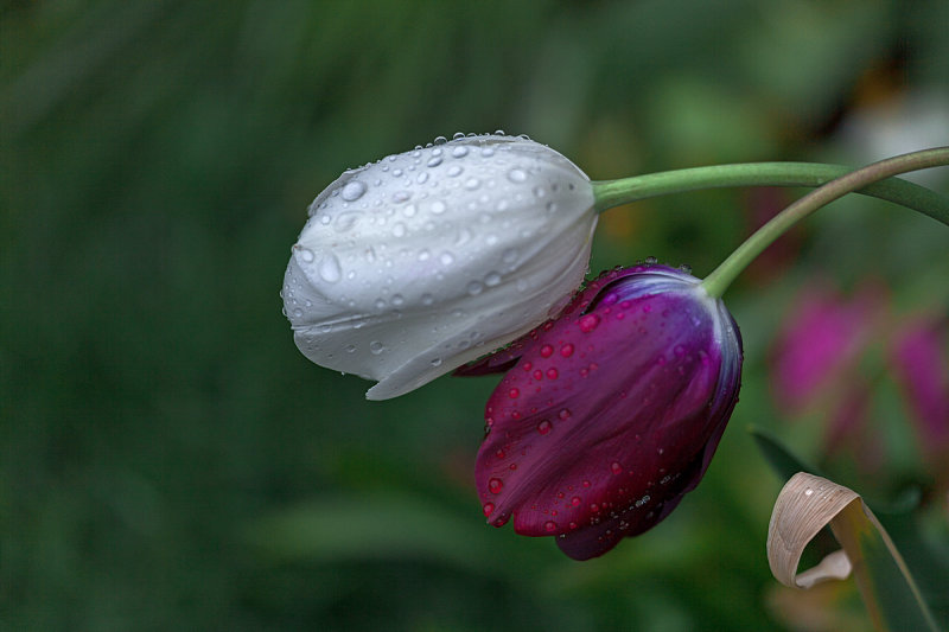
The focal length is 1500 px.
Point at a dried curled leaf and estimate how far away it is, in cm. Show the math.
Pixel: (854, 555)
Edge pixels: (778, 495), (937, 629)
Size in pixels = sqrt((937 - 778)^2 + (629 - 495)^2) = 208 px
Real size ≈ 3.8 cm
Distance = focal length * real size / size in pixels = 1500 * 3.8 / 208 = 27.4 cm
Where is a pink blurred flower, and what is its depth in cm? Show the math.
Pixel: (821, 343)
Edge pixels: (777, 402), (865, 286)
Size in pixels = sqrt((865 - 777)^2 + (402 - 286)^2) = 146 px
Real size ≈ 4.9 cm
Distance = focal length * real size / size in pixels = 1500 * 4.9 / 146 = 50.3 cm
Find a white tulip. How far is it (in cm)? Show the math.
Pixel: (438, 257)
Edge pixels: (293, 329), (590, 184)
Size in pixels = sqrt((590 - 293)^2 + (329 - 184)^2) = 331 px
Real size ≈ 5.4 cm
Distance = focal length * real size / size in pixels = 1500 * 5.4 / 331 = 24.5 cm
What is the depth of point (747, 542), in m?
0.418
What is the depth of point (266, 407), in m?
0.604
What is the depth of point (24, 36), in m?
0.534
